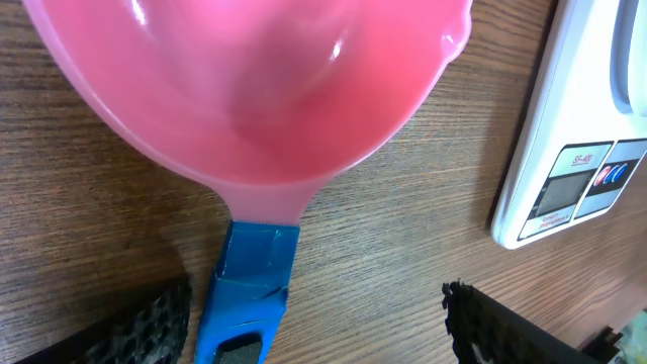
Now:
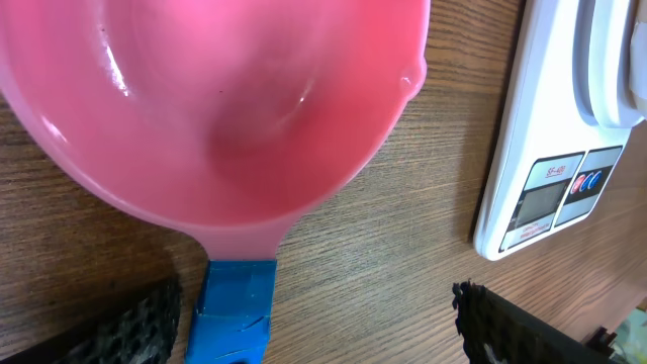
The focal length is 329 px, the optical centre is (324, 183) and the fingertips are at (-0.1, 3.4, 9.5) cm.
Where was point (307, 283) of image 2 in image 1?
[322, 260]
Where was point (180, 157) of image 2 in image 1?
[203, 110]
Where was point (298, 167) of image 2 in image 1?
[326, 130]
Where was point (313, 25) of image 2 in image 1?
out of view
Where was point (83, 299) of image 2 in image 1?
[98, 258]
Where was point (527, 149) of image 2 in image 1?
[556, 133]
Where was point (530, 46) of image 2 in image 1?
[567, 24]
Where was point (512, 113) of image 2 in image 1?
[542, 95]
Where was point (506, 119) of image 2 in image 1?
[536, 101]
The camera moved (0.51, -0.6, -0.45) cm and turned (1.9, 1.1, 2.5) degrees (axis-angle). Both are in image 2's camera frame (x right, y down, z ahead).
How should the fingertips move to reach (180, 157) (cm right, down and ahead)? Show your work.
In image 1: (203, 110)
Lens distortion: small
With the camera's turn undone = (203, 110) rotated by (-1.9, -1.1, -2.5) degrees = (194, 126)
Parallax in y = 126 - 157 = -31 px
Pixels from centre = 126 - 183 = -57 px
Depth = (focal length × move down - pixels from centre × move ahead) / parallax = (329 × (-0.6) - (-57) × (-0.45)) / (-31) = (-197.4 - 25.65) / (-31) = -223.05 / (-31) = 7.2 cm
Right of the camera = (x - centre x) × depth / focal length = (180 - 324) × 7.2 / 329 = -3.2 cm
Down from the camera = (y - centre y) × depth / focal length = (157 - 183) × 7.2 / 329 = -0.6 cm
Offset = (right, down, depth) - fingertips = (-3.2, -0.6, 7.2) - (-0.1, 3.4, 9.5) = (-3.1, -4.0, -2.3) cm
Between the fingers? no
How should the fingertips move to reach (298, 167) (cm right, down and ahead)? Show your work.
In image 1: (326, 130)
Lens distortion: small
With the camera's turn undone = (326, 130) rotated by (-1.9, -1.1, -2.5) degrees = (318, 141)
Parallax in y = 141 - 167 = -26 px
Pixels from centre = 141 - 183 = -42 px
Depth = (focal length × move down - pixels from centre × move ahead) / parallax = (329 × (-0.6) - (-42) × (-0.45)) / (-26) = (-197.4 - 18.9) / (-26) = -216.3 / (-26) = 8.3 cm
Right of the camera = (x - centre x) × depth / focal length = (298 - 324) × 8.3 / 329 = -0.7 cm
Down from the camera = (y - centre y) × depth / focal length = (167 - 183) × 8.3 / 329 = -0.4 cm
Offset = (right, down, depth) - fingertips = (-0.7, -0.4, 8.3) - (-0.1, 3.4, 9.5) = (-0.6, -3.8, -1.2) cm
Between the fingers? no
